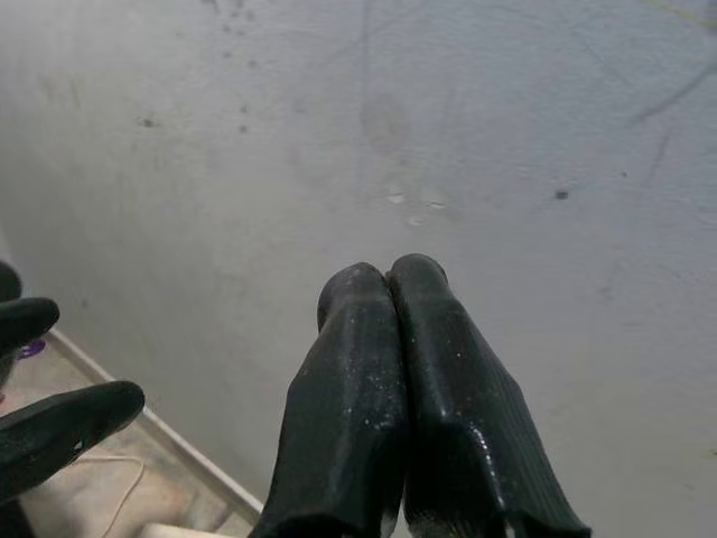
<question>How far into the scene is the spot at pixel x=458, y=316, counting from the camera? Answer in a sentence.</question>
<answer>From the viewpoint of this photo, the spot at pixel x=458, y=316 is 7.3 centimetres away.</answer>
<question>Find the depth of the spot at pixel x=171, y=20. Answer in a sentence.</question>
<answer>Judging by eye, the spot at pixel x=171, y=20 is 53.4 centimetres from the camera.</answer>
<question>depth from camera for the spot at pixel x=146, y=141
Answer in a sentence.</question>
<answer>The estimated depth of the spot at pixel x=146, y=141 from the camera is 66.9 centimetres.</answer>
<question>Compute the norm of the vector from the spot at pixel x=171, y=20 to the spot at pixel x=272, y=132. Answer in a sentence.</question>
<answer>The straight-line distance between the spot at pixel x=171, y=20 and the spot at pixel x=272, y=132 is 19.4 centimetres.</answer>
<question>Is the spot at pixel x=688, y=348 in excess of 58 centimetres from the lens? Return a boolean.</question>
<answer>false</answer>
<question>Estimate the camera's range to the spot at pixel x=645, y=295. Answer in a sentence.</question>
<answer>From where the picture was taken, the spot at pixel x=645, y=295 is about 32.0 centimetres away.</answer>
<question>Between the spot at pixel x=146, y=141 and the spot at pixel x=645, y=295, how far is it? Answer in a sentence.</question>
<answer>The spot at pixel x=645, y=295 and the spot at pixel x=146, y=141 are 65.5 centimetres apart.</answer>
